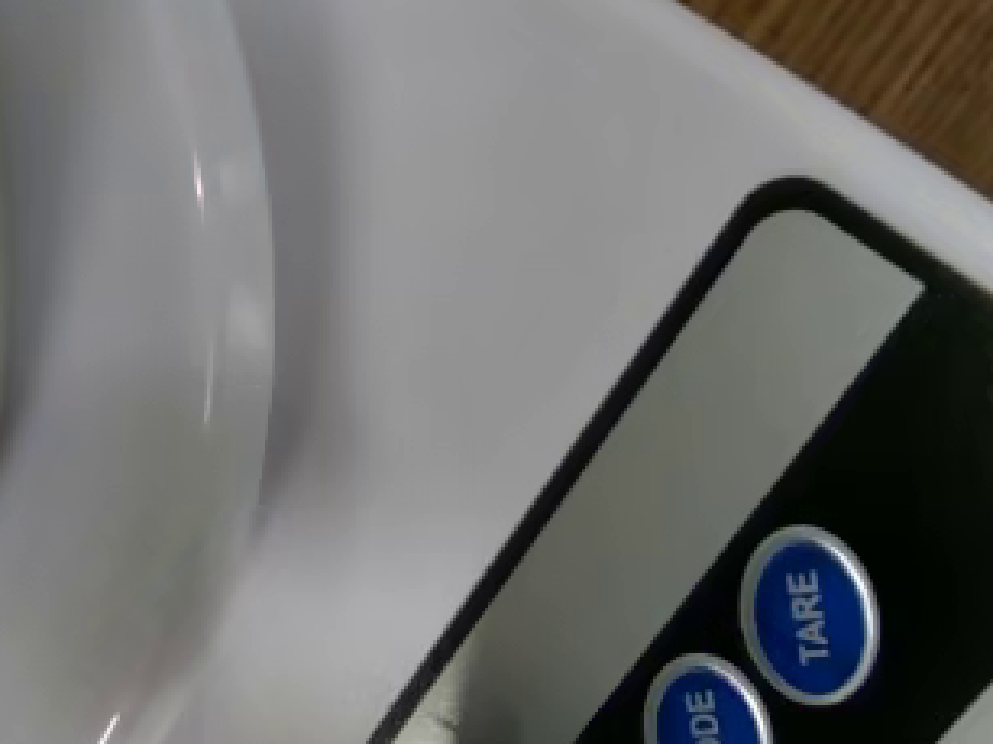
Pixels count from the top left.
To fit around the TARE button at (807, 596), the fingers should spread 0.011 m.
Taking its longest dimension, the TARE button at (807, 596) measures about 0.015 m.
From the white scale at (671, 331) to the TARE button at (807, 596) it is 0.025 m.
